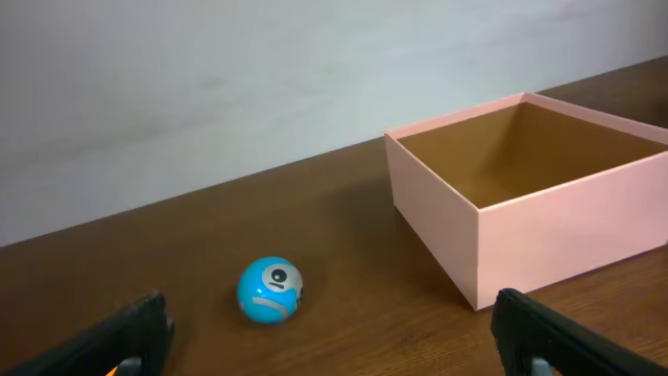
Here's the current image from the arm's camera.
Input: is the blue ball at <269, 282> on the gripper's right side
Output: No
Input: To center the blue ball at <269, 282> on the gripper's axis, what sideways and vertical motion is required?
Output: 5.5 cm left, 12.5 cm down
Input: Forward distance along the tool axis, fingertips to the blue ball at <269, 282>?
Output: 15.2 cm
